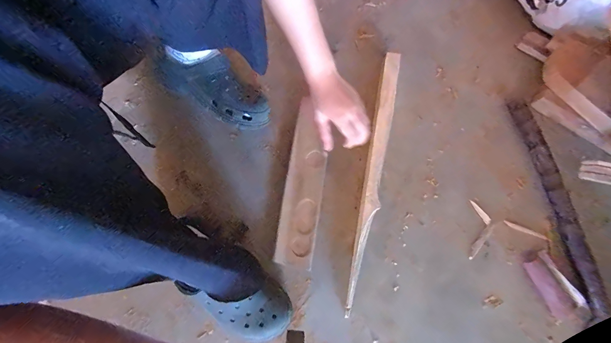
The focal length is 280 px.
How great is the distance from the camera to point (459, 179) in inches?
21.20

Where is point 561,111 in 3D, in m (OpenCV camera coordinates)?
(0.510, -0.119, 0.557)

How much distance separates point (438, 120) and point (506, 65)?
0.206 metres

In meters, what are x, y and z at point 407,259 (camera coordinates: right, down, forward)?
(0.182, 0.157, 0.500)

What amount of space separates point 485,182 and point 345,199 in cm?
26.9

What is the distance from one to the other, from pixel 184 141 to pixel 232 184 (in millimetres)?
118

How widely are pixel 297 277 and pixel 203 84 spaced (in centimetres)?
37.8

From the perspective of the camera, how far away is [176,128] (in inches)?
20.42

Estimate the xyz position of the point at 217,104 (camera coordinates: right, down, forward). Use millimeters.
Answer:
(-160, -122, 508)

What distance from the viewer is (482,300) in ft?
1.570

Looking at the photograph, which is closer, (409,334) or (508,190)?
(409,334)

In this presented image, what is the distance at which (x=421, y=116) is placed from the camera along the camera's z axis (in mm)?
591

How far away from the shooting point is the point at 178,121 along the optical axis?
523 mm

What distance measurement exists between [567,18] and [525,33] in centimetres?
7.1

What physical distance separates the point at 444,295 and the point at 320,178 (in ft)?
0.961

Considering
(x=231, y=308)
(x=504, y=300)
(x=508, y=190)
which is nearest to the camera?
(x=231, y=308)

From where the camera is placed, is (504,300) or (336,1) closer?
(504,300)

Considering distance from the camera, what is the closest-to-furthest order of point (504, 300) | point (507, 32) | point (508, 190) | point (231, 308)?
point (231, 308) < point (504, 300) < point (508, 190) < point (507, 32)

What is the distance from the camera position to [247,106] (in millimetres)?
507

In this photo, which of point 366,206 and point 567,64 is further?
point 567,64

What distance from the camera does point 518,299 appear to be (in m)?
0.476

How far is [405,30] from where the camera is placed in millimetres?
669

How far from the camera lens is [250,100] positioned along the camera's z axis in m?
0.514
